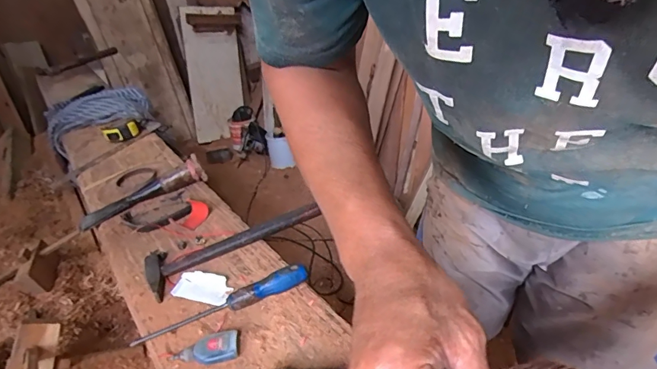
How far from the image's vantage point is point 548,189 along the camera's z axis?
1.517 ft

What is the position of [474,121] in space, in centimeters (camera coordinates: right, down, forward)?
(12.1, -5.2, 34.2)

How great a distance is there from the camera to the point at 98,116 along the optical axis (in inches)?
47.96

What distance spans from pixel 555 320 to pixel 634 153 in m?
0.32

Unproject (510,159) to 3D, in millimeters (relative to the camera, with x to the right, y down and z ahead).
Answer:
(168, -24, 379)

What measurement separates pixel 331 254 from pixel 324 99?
1431 millimetres

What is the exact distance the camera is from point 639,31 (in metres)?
0.22

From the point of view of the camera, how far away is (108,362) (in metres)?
0.69

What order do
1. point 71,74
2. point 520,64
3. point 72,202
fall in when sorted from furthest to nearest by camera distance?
point 71,74
point 72,202
point 520,64

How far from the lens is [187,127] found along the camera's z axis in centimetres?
279.1

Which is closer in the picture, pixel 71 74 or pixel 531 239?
pixel 531 239

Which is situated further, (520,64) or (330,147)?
(330,147)

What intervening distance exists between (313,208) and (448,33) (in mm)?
434

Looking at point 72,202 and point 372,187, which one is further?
point 72,202

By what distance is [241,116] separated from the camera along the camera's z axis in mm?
2780

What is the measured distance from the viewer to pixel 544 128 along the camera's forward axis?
32.2 centimetres

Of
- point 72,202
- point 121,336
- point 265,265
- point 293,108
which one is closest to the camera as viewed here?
point 293,108

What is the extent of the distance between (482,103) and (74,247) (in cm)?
104.0

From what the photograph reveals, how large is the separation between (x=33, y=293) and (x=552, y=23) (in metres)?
0.96

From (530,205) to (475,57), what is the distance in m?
0.27

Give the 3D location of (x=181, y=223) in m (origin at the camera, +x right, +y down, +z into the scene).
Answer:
(-0.251, 0.067, 0.716)

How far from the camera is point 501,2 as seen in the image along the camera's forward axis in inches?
9.71

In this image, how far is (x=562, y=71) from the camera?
262mm
